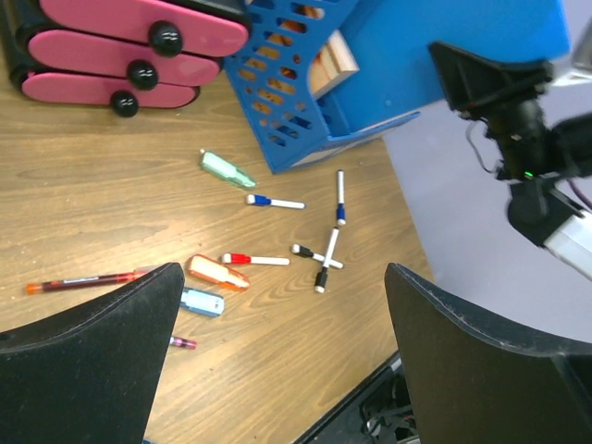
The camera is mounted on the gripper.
Tell me the distance from the viewpoint to the desk located at x=282, y=277. Roughly is fine. Reply in plain English.
Roughly 53cm.

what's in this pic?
A wrist-camera view of a wooden tabletop with scattered markers and pens, a pink-fronted drawer unit, a blue perforated holder, dark gripper fingers and part of another robot arm.

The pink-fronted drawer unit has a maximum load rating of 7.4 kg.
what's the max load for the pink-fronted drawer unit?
Its maximum load is 7.4 kg.

What's the 3D distance the spot at pixel x=104, y=74 to the desk located at x=282, y=277? Roughly is fine. Reply in plain English.
Looks like 33cm.

Find the distance between the spot at pixel x=135, y=71 and the camera. Roughly is fine. Reply in plain English.
It's roughly 35cm from the lens.

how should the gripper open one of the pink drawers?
Grip its round black knob and pull it straight out gently.

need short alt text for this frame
Robot gripper above a wooden table scattered with markers, beside pink drawers and a blue holder.

